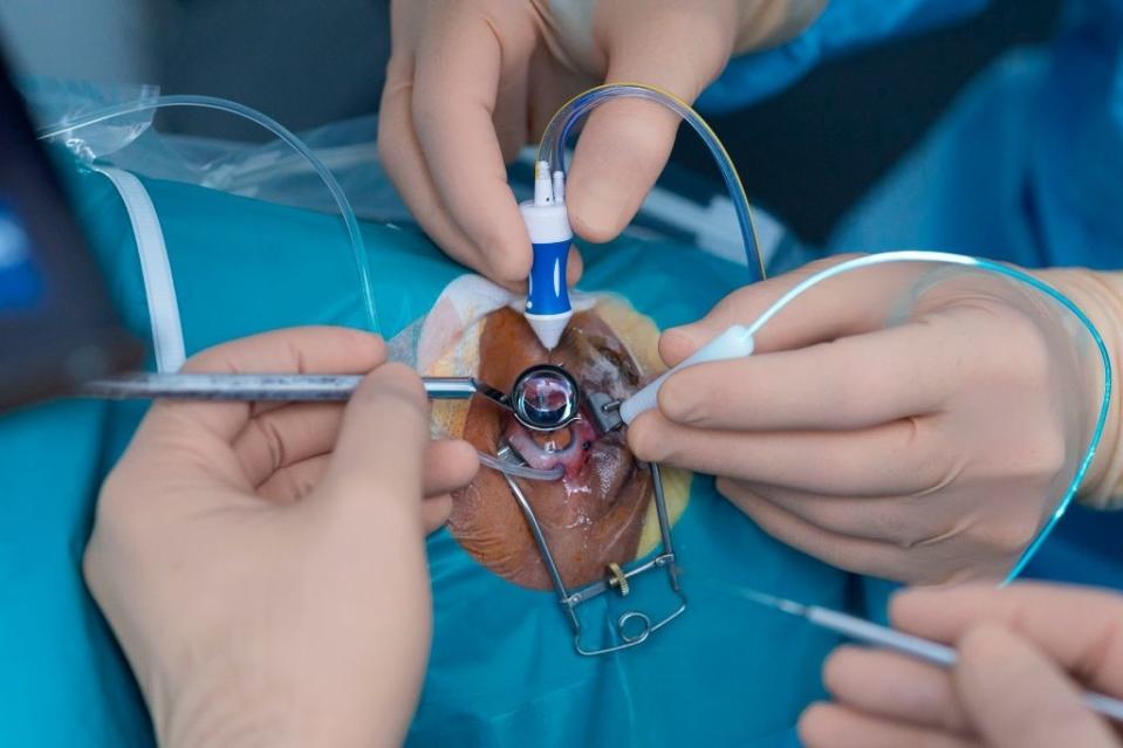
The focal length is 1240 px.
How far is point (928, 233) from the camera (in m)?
0.512
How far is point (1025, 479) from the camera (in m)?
0.377
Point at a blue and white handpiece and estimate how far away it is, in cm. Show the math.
Location: (547, 258)
Edges: (545, 162), (549, 349)
Span in pixels = √((549 - 545)² + (349 - 162)²) = 187 px
Real span ≈ 5.8 cm
Depth = focal length · real span / span in pixels = 1240 · 5.8 / 187 = 38.5 cm
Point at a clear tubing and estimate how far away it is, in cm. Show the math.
Location: (331, 189)
Edges: (149, 100), (561, 469)
Span in pixels = √((561 - 149)² + (469 - 100)²) = 553 px
Real span ≈ 18.4 cm
Depth = focal length · real span / span in pixels = 1240 · 18.4 / 553 = 41.3 cm
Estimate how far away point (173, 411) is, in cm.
32.9
